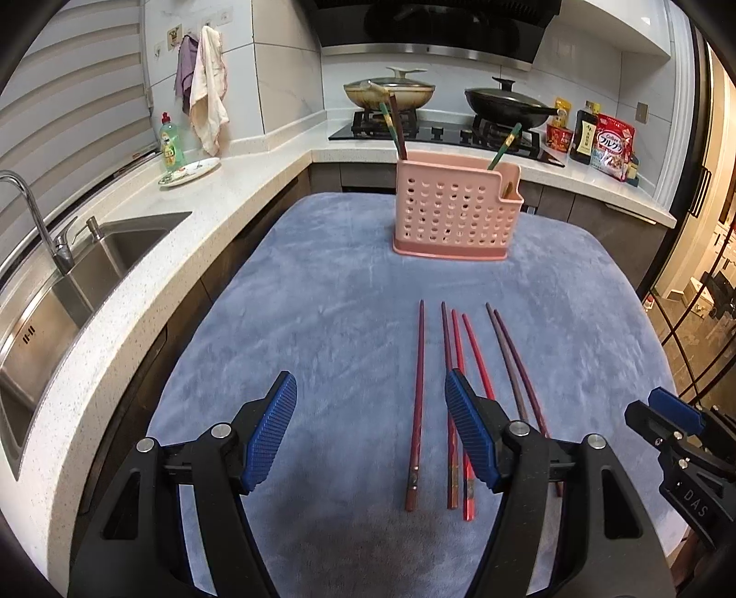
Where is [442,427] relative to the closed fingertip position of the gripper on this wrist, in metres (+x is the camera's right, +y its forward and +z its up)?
(0.068, 0.105, -0.084)

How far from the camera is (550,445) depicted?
2.65 inches

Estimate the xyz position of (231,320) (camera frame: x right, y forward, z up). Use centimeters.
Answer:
(-17.5, 32.9, -2.8)

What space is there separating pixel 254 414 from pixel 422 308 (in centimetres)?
27.7

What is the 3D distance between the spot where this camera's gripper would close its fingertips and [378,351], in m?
0.169

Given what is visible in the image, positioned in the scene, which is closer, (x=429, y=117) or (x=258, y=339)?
(x=258, y=339)

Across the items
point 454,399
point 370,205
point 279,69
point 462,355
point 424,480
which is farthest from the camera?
point 279,69

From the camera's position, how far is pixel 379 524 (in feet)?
0.571

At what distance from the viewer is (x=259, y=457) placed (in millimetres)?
72

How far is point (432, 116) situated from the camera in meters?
1.037

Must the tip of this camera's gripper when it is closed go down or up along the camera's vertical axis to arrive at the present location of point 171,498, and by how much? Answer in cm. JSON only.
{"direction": "down", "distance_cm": 2.5}

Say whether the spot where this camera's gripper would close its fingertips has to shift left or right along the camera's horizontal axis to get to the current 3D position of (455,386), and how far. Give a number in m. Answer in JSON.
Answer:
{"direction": "right", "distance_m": 0.035}

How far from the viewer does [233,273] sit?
0.472 m

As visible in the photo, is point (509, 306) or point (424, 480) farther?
point (509, 306)

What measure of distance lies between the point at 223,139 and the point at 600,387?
1.057 meters

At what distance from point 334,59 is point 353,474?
1.412m

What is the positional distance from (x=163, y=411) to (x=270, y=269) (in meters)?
0.250

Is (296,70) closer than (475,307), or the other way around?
(475,307)

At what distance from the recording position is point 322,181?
0.782 metres

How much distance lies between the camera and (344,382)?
0.272 meters

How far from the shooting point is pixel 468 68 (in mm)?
856

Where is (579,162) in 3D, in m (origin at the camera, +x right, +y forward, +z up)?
(0.835, 0.791, 0.539)

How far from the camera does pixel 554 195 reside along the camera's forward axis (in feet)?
2.192

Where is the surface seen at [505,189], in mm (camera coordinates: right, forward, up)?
(212, 381, 170)

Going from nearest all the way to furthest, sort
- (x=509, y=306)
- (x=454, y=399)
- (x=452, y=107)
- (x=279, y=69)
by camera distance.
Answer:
(x=454, y=399) → (x=509, y=306) → (x=279, y=69) → (x=452, y=107)

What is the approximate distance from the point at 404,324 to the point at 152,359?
32.4 cm

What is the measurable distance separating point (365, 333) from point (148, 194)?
0.785 metres
